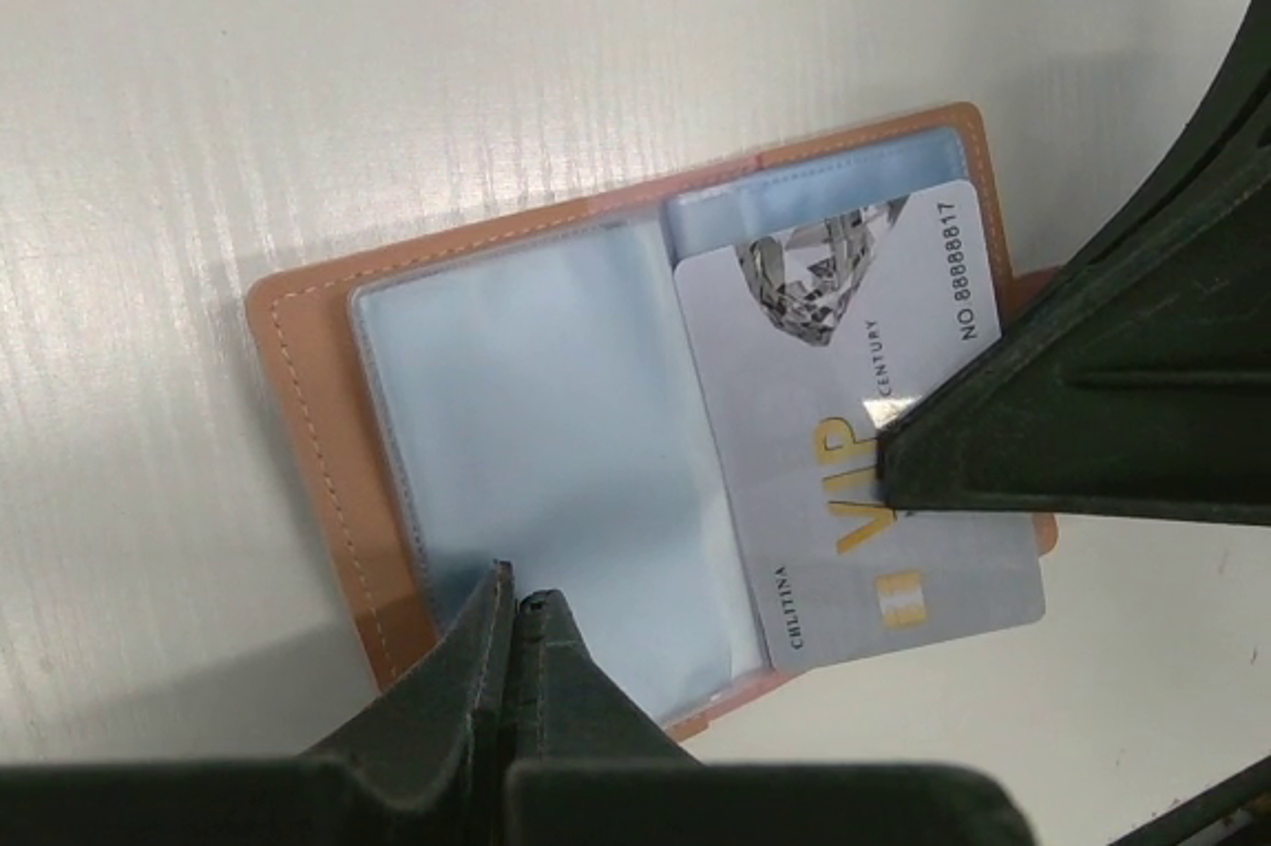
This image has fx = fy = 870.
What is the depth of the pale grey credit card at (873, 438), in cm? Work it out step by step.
Physical size: about 8.3 cm
Opposite edges: (822, 222), (923, 643)
Size in the image = sqrt((923 - 822)^2 + (643 - 222)^2) = 433 px
Distance = focal length * physical size / size in the image = 870 * 8.3 / 433 = 16.7 cm
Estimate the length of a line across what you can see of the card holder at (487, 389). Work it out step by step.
Physical size: about 9.9 cm
Opposite edges: (608, 193), (734, 695)
Size in the image = sqrt((734 - 608)^2 + (695 - 193)^2) = 518 px
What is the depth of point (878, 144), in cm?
17.0
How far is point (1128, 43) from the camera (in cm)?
21.2
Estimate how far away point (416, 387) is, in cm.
14.0
